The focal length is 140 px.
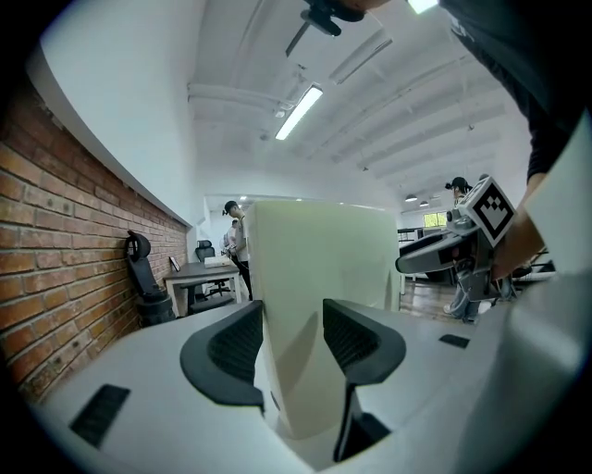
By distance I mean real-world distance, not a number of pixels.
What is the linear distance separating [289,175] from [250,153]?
1131 millimetres

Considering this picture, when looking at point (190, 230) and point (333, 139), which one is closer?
point (190, 230)

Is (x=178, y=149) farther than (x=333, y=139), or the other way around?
(x=333, y=139)

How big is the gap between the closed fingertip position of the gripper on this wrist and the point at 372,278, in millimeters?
72

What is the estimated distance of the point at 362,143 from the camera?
3.198m

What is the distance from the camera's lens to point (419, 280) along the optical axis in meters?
2.303

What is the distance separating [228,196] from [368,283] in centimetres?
328.2

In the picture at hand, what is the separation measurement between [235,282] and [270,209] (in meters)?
1.519

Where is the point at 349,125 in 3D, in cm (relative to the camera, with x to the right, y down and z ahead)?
(122.7, -241.7, 253.9)

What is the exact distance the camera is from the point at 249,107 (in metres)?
1.427

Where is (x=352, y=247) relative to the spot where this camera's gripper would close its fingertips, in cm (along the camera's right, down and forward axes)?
(4.5, -4.1, 1.1)

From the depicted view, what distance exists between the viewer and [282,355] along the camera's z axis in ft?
0.316

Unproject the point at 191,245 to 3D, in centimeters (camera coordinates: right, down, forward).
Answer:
(-190.0, 21.9, 224.5)

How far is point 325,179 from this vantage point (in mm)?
4049

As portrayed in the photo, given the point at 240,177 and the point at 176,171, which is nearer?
the point at 176,171

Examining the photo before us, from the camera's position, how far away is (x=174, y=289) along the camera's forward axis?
1.129m

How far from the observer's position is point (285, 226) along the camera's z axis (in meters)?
0.106

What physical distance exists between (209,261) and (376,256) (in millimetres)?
1908

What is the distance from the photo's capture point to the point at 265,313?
3.73 inches

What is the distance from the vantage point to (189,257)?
7.213ft

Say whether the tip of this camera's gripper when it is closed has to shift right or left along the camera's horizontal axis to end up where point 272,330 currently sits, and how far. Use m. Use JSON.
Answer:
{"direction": "left", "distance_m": 0.025}

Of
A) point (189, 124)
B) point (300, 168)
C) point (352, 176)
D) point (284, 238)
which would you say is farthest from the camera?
point (352, 176)

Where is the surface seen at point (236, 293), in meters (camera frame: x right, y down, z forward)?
(-0.623, 0.649, 1.384)

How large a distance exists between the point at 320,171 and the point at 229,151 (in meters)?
2.563

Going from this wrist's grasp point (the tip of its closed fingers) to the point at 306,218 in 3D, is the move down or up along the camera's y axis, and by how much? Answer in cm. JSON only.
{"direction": "up", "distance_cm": 6.5}

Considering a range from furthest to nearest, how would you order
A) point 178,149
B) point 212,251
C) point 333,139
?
1. point 333,139
2. point 212,251
3. point 178,149

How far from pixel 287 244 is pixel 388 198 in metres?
7.047
